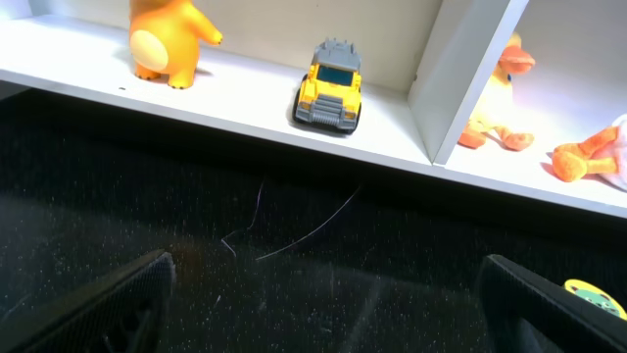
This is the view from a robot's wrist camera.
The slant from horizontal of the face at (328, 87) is 20 deg.
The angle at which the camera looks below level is 35 deg.
